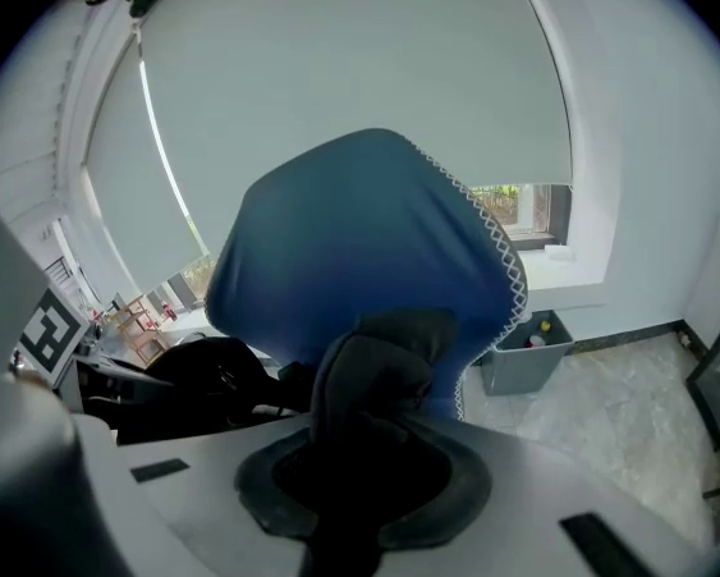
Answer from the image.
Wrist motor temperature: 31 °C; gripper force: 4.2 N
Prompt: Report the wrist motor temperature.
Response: 31 °C

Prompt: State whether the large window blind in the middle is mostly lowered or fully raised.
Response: Mostly lowered

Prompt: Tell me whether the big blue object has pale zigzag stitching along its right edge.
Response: Yes, it has pale zigzag stitching along its right edge.

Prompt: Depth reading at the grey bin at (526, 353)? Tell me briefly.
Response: About 39.4 cm from the camera.

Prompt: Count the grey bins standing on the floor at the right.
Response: One

